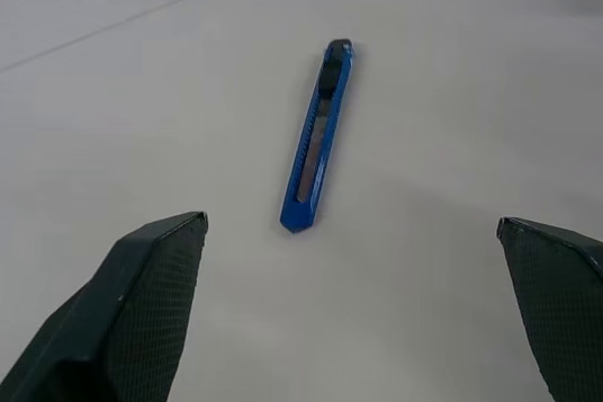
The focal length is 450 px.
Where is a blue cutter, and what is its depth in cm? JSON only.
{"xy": [302, 198], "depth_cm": 18.8}
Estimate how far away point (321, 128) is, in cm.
20.9
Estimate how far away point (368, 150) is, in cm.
20.6
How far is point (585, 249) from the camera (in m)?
0.07
